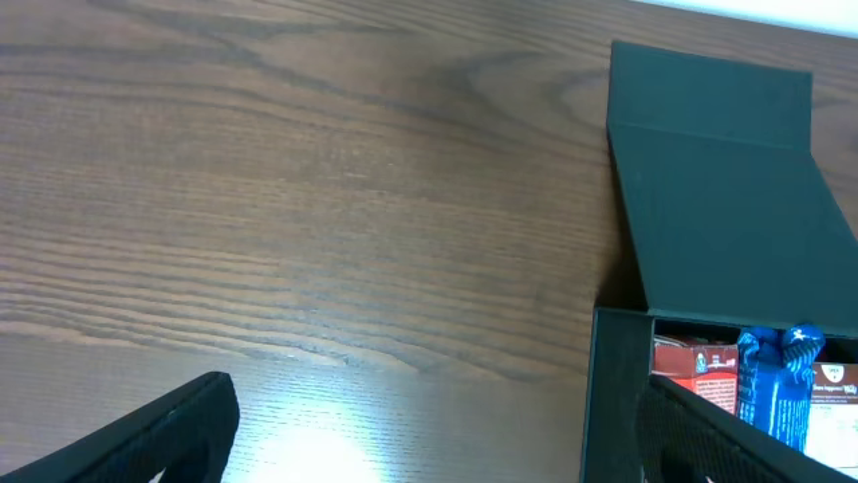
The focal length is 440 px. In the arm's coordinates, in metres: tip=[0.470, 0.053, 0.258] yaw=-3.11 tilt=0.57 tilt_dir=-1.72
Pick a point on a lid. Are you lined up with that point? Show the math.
Lid: at (746, 247)
Going straight down, the gripper lands at: (394, 317)
Gap right in the image ≈ 0.270 m
Gap up in the image ≈ 0.057 m
Image right, in the arm's axes = (cos(yaw), sin(yaw)) = (cos(-3.11), sin(-3.11)) = (-1.000, -0.032)
Image up, in the arm's axes = (-sin(yaw), cos(yaw)) = (0.032, -1.000)
Move = gap right × image right + gap up × image up = 0.270 × (-1.000, -0.032) + 0.057 × (0.032, -1.000) = (-0.268, -0.066) m
Goal = tip + move = (0.470, 0.053) + (-0.268, -0.066) = (0.202, -0.013) m
Length of the move = √((-0.268)² + (-0.066)²) = 0.276 m
Lined up (within 0.02 m)? 0.276 ≥ 0.02, so no
